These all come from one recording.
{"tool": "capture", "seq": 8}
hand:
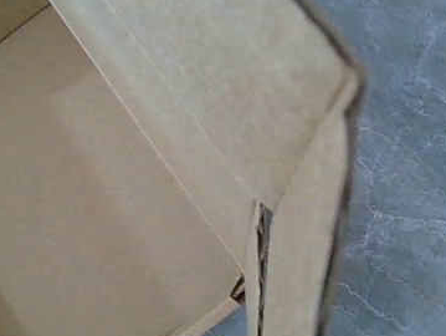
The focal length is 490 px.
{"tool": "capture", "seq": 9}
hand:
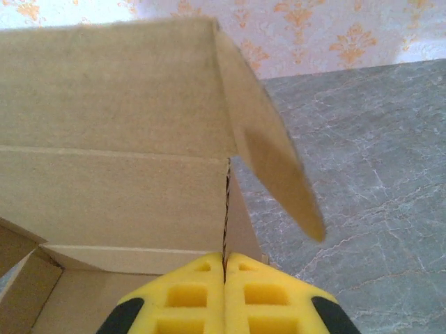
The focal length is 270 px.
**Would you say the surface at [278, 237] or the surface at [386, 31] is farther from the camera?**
the surface at [386, 31]

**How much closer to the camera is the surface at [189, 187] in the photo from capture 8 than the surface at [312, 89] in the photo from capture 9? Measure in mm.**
138 millimeters

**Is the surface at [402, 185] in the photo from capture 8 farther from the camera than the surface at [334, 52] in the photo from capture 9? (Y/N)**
N

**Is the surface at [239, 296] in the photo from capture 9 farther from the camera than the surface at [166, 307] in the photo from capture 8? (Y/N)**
N

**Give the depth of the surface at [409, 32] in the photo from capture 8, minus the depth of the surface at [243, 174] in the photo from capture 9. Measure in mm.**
-65 millimeters

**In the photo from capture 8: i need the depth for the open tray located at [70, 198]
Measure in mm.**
roughly 265 millimeters

